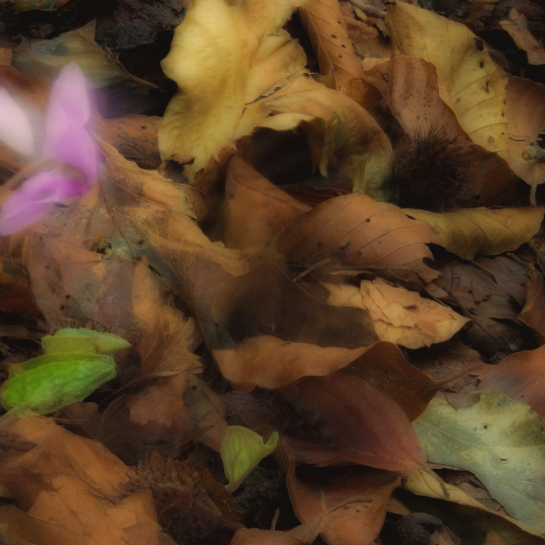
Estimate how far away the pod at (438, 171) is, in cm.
80.8
